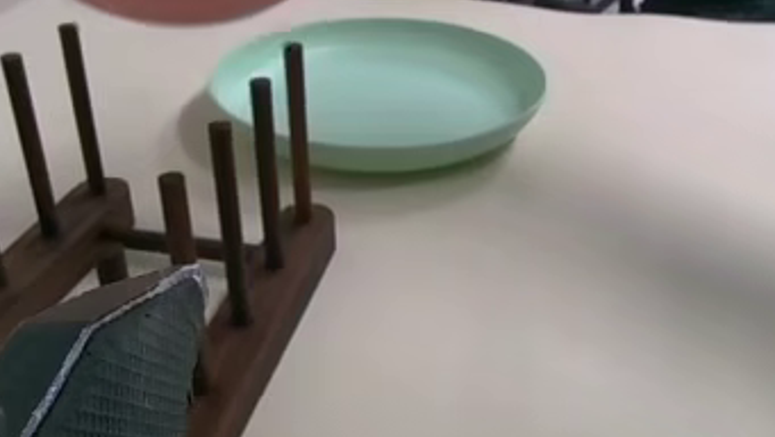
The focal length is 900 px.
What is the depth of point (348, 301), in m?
0.364
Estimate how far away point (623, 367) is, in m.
0.330
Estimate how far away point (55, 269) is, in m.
0.356
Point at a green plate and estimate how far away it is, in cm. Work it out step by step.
Position in the image: (403, 94)
Edges: (212, 95), (542, 95)
Size in pixels = 542 - 212 = 330 px
Real size ≈ 18.5 cm
Depth = focal length · real size / size in pixels = 900 · 18.5 / 330 = 50.5 cm
